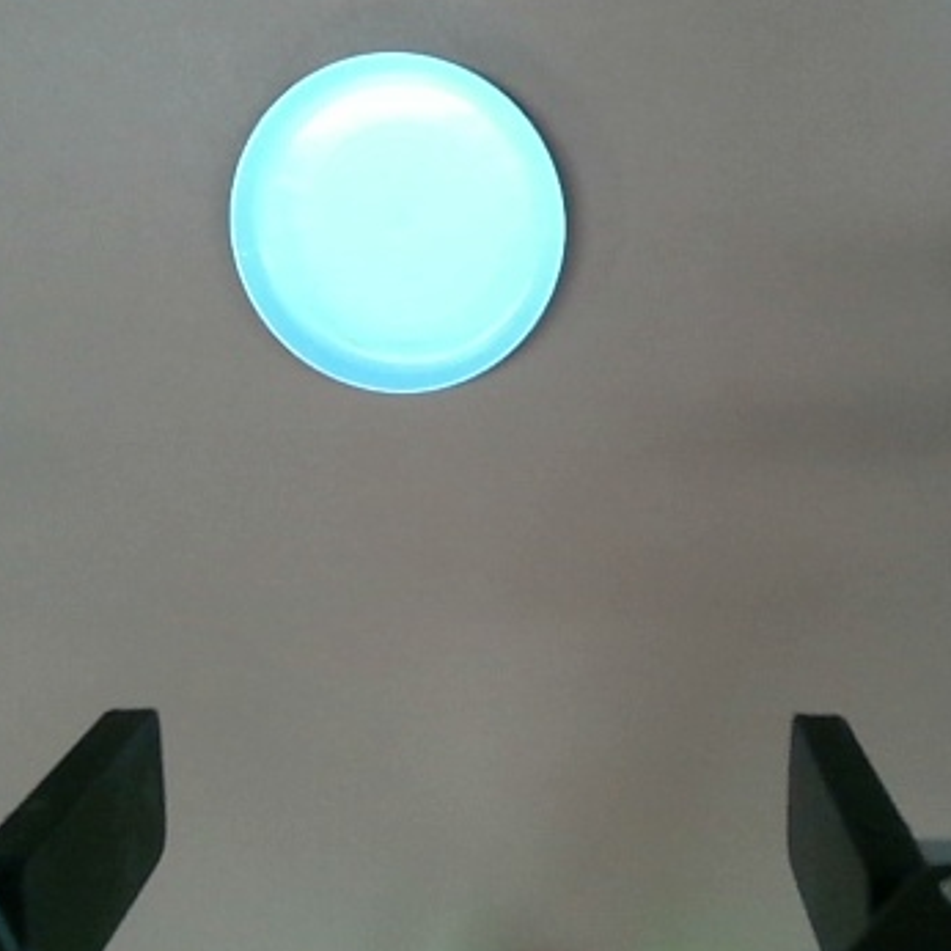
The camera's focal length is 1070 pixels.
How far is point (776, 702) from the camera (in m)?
0.647
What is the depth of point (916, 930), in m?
0.100
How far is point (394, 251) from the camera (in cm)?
59.5
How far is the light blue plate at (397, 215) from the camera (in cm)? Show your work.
Physical size: about 18.4 cm
Edge pixels: (398, 53), (398, 391)
Size in pixels = 391 - 53 = 338 px
Distance = focal length * physical size / size in pixels = 1070 * 18.4 / 338 = 58.2 cm
